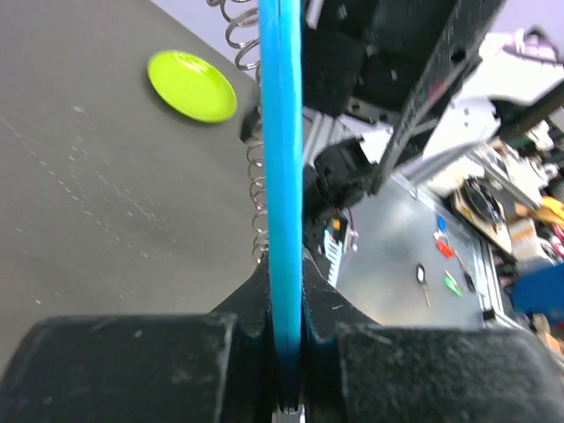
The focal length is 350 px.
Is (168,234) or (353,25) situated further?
(168,234)

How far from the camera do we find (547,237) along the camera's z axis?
269.6 centimetres

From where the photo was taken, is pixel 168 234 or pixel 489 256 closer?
pixel 168 234

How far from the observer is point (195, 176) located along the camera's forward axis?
499 millimetres

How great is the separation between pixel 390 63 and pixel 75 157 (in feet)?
1.243

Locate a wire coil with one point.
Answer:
(256, 176)

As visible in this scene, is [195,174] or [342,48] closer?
[342,48]

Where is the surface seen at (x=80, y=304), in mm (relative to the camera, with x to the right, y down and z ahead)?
(-206, 92, 340)

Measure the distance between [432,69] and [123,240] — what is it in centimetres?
36.1

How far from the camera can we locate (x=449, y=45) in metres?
0.168

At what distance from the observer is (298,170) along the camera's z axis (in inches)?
2.50

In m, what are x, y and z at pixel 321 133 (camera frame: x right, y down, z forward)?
(0.075, -0.170, 0.747)

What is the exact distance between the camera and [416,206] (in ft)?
2.654

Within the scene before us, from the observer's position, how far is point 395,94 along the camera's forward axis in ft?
0.733

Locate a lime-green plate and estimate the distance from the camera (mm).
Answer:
(192, 85), 585 mm

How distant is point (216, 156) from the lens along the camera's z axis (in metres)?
0.542

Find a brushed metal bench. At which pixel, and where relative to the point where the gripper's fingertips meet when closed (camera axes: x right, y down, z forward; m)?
(397, 247), offset (0.218, 0.051, 0.533)

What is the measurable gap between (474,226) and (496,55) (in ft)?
2.044

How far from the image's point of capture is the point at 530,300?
8.010 feet

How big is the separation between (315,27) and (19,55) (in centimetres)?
43.5
